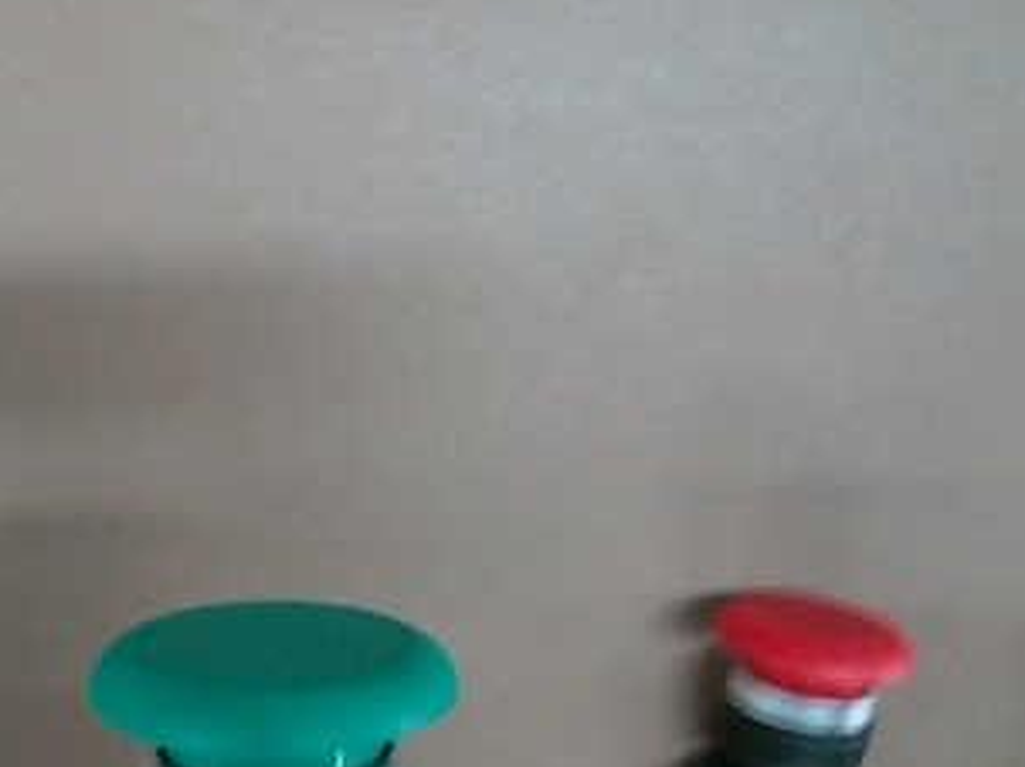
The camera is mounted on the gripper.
**Question:** Along its longest axis, how long is the red-capped button at [806, 646]?
**Answer:** It's about 3.7 cm long.

**Question:** The green-capped push button at [273, 700] or the red-capped button at [806, 646], farther from camera?
**Answer:** That's the red-capped button.

**Question:** Estimate, in the real 3D scene, the distance from the green-capped push button at [273, 700] to the red-capped button at [806, 646].
**Answer:** 15.2 cm or so.

